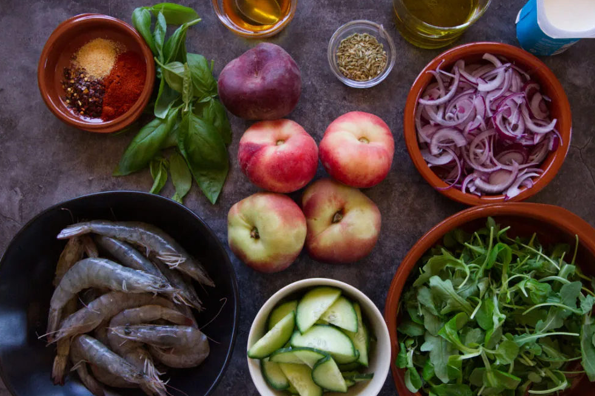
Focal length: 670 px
true length of the raw shrimp located at (144, 240): 13.6 cm
length (the basil sprig): 18.4 cm
the basil sprig z distance from camera: 62.4 cm
